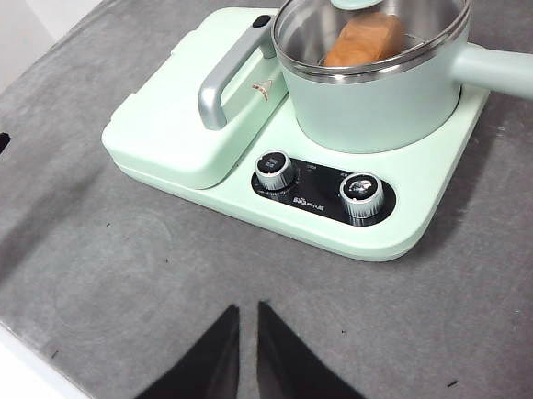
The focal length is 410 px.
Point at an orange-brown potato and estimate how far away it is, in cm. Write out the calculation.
Pixel: (367, 38)
Edges: (330, 48), (403, 30)
Apparent span = sqrt((403 - 330)**2 + (48 - 30)**2) = 75 px
Physical span ~ 6.5 cm
Depth = focal length * physical span / apparent span = 410 * 6.5 / 75 = 35.5 cm
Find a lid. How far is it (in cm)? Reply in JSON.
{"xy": [308, 31], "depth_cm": 38.0}
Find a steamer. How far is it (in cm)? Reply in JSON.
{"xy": [377, 102], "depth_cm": 32.7}
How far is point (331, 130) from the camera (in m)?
0.369
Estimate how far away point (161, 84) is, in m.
0.485
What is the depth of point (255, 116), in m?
0.420
